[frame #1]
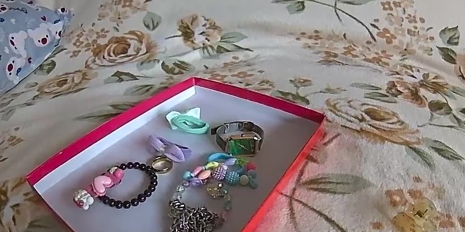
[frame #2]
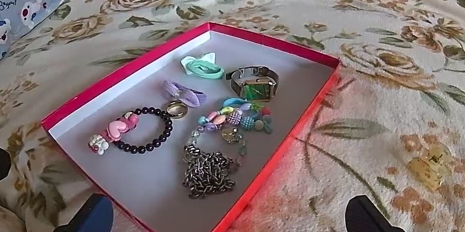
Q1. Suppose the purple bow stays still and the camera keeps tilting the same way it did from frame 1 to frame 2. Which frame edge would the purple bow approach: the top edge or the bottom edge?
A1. the top edge

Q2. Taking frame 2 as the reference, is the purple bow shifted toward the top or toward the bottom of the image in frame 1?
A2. toward the bottom

